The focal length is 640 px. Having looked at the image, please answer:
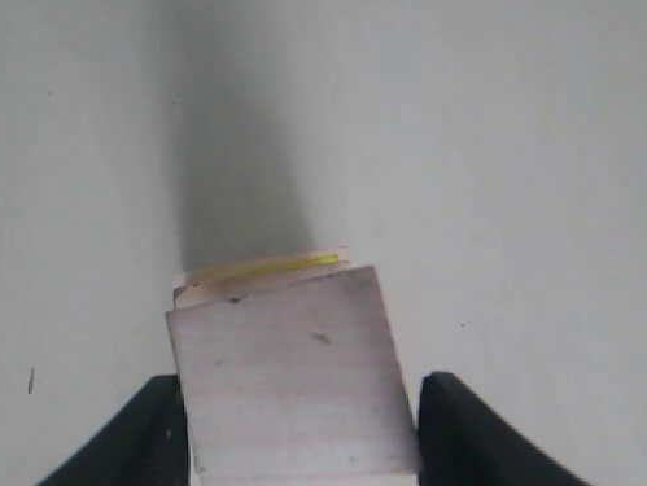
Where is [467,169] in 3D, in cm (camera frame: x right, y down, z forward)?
(8.8, -4.5, 39.9)

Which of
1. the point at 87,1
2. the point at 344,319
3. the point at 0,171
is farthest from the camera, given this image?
the point at 87,1

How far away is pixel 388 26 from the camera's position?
0.414 metres

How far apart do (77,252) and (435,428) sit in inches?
11.80

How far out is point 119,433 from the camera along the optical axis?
9.3 centimetres

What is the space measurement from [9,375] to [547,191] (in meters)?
0.330

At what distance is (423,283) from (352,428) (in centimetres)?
26.4

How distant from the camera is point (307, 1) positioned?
41.2 cm

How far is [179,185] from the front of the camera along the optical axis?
0.375m

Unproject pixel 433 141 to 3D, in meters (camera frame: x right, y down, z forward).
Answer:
(0.068, -0.063, 0.400)

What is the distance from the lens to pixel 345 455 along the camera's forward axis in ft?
0.390

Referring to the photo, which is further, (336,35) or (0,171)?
(336,35)

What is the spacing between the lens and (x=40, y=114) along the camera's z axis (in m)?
0.375

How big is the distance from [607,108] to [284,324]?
14.45 inches

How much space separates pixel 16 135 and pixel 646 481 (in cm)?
41.0

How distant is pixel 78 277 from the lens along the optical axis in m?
0.357

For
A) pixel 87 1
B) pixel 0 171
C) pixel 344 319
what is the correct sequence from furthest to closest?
pixel 87 1
pixel 0 171
pixel 344 319

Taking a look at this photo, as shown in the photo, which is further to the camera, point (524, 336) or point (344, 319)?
point (524, 336)

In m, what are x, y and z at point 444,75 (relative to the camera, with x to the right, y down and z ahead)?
(0.076, -0.106, 0.411)

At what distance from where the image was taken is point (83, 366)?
34.7 cm

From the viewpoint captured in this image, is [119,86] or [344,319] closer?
[344,319]

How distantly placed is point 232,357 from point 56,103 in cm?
31.1

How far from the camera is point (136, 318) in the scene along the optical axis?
35.5 cm
